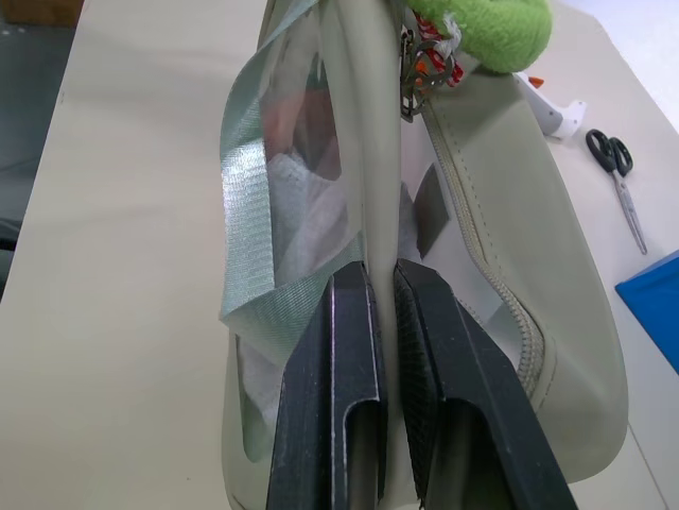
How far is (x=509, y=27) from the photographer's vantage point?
120mm

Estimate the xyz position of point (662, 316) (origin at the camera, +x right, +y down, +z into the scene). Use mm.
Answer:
(271, 51, 343)

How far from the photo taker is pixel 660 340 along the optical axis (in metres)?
0.347

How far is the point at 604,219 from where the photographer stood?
42.2 cm

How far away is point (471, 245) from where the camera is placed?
0.118m

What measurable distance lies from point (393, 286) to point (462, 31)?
0.081m

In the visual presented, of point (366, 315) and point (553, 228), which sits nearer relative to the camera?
point (366, 315)

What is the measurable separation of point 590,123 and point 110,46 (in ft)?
1.778

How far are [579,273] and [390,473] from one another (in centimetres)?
7.7

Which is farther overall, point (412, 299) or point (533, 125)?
point (533, 125)

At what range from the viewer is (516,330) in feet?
0.337

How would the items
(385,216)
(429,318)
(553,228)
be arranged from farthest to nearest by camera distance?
(553,228), (385,216), (429,318)

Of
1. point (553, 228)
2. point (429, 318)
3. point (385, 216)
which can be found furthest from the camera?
point (553, 228)

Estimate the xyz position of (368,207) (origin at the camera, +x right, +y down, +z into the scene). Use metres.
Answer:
(0.007, -0.010, 0.092)

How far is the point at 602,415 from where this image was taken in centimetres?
9.7

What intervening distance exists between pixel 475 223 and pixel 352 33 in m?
0.061

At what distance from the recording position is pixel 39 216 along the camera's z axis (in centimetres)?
23.2

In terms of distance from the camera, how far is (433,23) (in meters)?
0.117

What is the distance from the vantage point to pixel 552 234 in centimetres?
11.9

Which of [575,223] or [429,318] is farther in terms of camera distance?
[575,223]

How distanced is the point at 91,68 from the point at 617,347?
0.356 meters

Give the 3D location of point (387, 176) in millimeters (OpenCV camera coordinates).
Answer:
(12, -17, 93)
